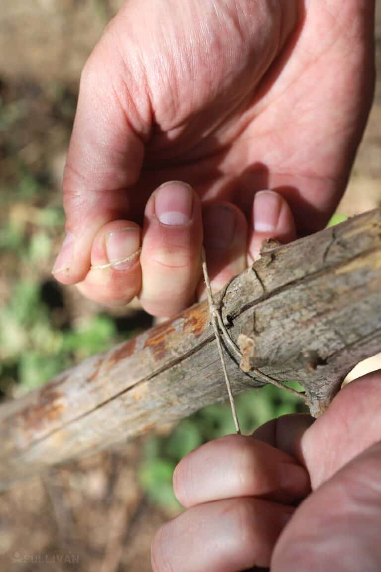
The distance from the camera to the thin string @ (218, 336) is 22.4 cm.
